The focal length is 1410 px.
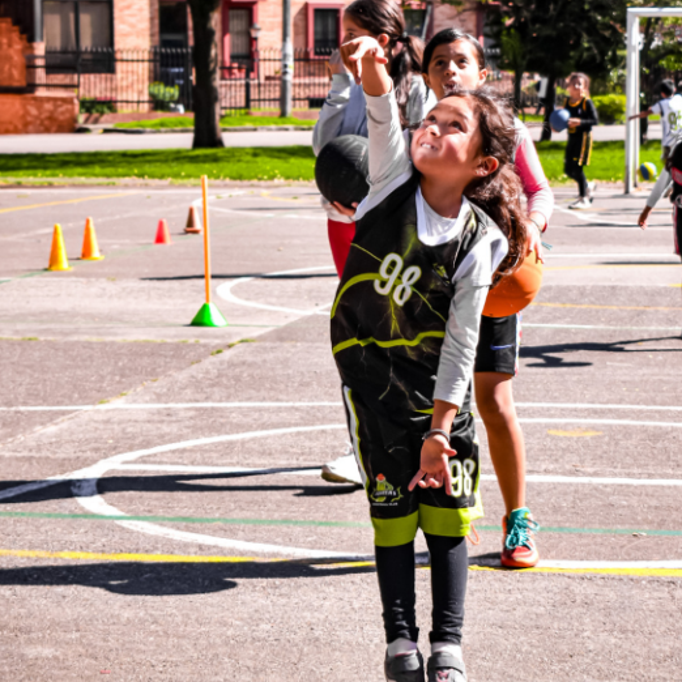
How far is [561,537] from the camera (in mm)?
5697

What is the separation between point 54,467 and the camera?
6.88 meters

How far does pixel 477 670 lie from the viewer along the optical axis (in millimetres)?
4334

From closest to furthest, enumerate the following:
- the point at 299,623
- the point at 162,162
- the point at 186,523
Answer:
the point at 299,623, the point at 186,523, the point at 162,162

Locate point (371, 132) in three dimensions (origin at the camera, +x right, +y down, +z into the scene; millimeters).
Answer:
(89, -605, 4081)

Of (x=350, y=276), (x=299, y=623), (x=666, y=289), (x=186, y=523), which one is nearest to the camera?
(x=350, y=276)

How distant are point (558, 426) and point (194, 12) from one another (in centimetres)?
2722

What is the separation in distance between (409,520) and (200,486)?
9.10 ft

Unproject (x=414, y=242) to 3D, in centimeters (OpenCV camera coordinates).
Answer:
(20, -27, 381)

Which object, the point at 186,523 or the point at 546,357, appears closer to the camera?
the point at 186,523

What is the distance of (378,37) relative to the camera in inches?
207

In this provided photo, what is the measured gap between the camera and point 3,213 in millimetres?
20871

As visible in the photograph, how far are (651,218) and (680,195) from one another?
33.5 feet

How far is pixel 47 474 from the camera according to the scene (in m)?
6.74

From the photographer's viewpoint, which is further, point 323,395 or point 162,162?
point 162,162

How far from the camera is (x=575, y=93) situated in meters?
21.4

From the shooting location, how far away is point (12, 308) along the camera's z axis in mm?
12115

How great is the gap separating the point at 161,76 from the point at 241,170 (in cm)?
2442

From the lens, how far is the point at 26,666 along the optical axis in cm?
442

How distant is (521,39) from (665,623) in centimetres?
4201

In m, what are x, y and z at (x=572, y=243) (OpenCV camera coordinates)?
(2.81, -1.18, 17.03)

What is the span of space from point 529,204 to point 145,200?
18179 millimetres
